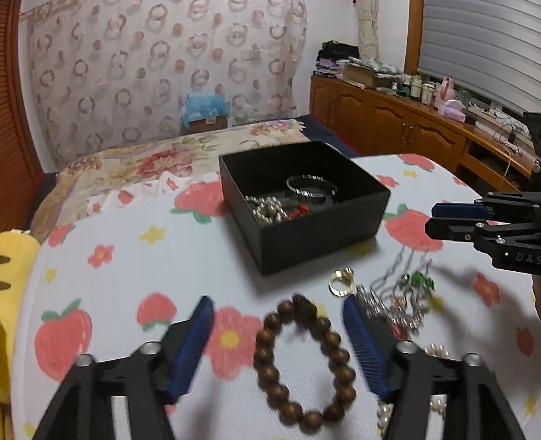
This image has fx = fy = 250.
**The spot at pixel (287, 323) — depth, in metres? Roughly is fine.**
0.17 m from the camera.

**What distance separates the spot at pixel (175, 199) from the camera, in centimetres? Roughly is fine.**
29 cm from the camera.

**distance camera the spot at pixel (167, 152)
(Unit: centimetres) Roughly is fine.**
The depth is 110 cm.

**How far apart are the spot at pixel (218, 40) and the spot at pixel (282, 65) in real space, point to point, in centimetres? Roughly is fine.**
Somewhere around 58 cm.

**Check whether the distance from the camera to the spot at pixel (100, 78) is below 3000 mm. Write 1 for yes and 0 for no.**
1

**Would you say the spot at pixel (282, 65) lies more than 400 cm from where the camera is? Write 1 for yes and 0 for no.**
0

